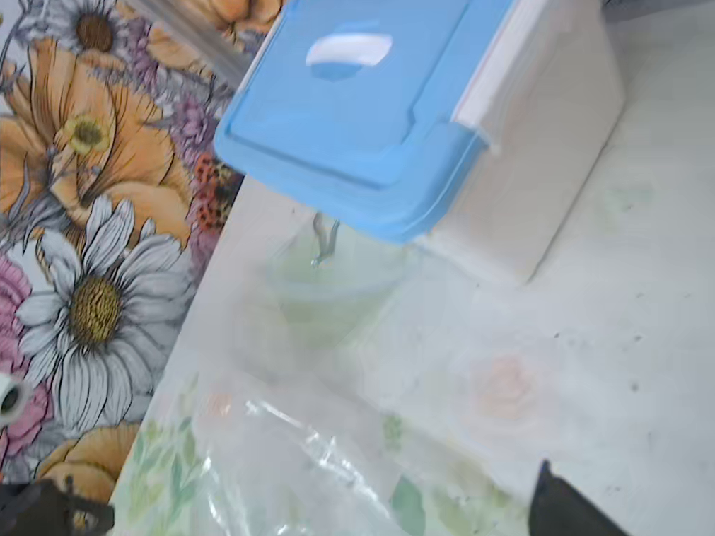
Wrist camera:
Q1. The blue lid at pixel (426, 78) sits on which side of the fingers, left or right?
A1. Right.

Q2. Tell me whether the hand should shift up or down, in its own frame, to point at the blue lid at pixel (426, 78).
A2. Up.

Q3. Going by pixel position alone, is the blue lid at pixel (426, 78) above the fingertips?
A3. Yes.

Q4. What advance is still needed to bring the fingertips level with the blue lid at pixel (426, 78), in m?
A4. 0.263 m.

